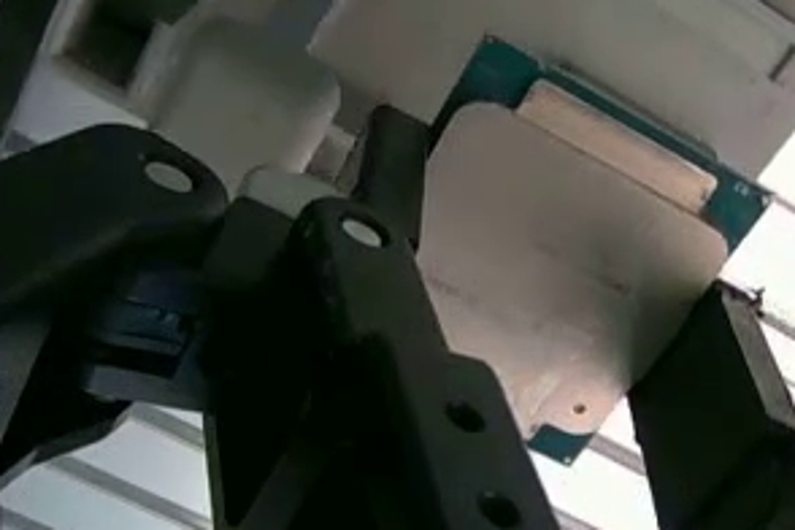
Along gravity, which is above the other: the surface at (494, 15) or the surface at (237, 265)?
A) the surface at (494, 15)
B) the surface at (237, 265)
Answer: B
